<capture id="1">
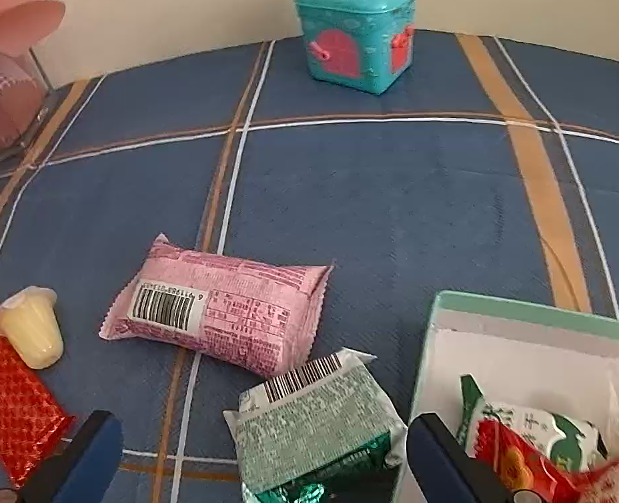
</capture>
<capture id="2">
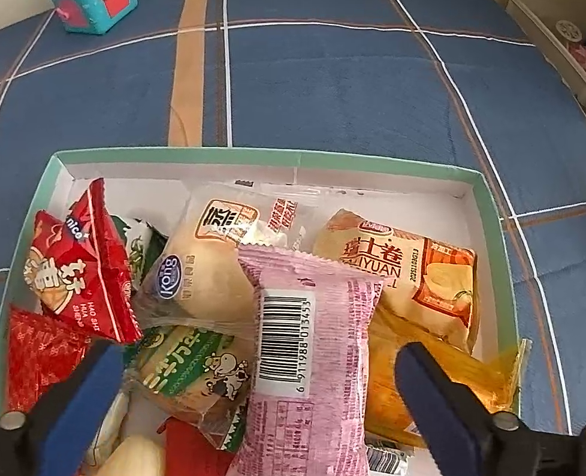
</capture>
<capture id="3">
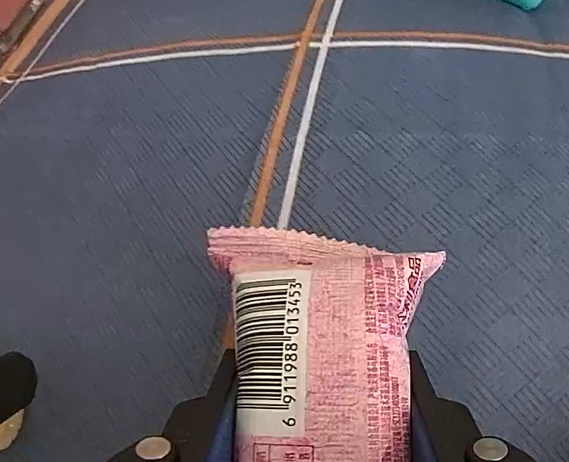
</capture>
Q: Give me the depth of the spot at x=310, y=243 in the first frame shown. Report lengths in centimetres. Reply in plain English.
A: Around 22.8 centimetres.
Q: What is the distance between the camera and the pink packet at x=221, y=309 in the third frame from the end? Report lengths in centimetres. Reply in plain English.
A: I'd estimate 17.7 centimetres.
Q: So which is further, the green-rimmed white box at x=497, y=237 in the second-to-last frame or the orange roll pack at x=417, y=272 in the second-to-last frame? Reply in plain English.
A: My answer is the green-rimmed white box.
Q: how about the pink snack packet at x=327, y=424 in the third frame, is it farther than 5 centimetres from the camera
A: yes
